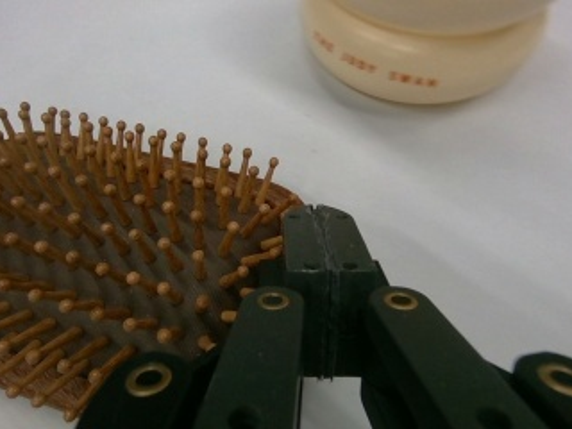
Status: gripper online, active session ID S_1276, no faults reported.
Query: Does the gap between the lens and the outer bristles seen at <245, 235> exceed 5.2 centimetres? (Y/N)
Result: Y.
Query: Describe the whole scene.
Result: A brown hairbrush with many ball-tipped bristles lies on a white surface at the left. A dark gripper with brass-coloured ringed joints reaches in from the bottom, its jaws close together near the brush's edge. A cream-coloured round object with small printed lettering is partly visible at the top right.
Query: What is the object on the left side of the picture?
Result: It is a brown paddle-style hairbrush with ball-tipped bristles.
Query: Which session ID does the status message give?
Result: The active session ID is S_1276.
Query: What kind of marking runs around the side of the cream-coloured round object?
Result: Small reddish-orange printed lettering
Query: Which is further into the scene, pixel <322, 272> or pixel <351, 124>? Answer in a sentence.
Result: I'd go with pixel <351, 124>.
